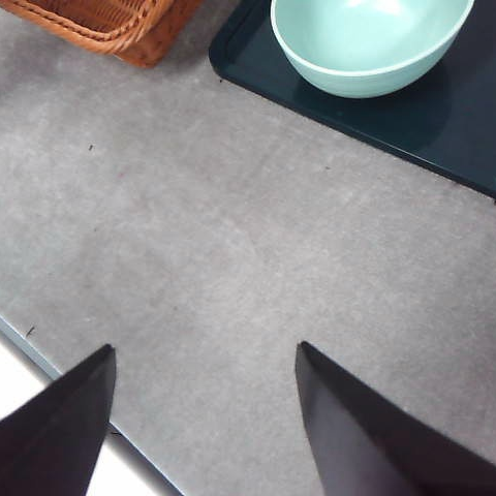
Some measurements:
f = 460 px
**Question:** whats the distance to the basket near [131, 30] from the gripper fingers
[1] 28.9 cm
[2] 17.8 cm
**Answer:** [1]

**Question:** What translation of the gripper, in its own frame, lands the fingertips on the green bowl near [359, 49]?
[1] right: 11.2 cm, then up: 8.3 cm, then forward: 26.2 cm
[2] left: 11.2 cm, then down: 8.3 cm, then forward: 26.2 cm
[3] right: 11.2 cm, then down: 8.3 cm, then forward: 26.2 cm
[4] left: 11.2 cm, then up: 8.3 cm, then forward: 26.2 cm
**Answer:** [1]

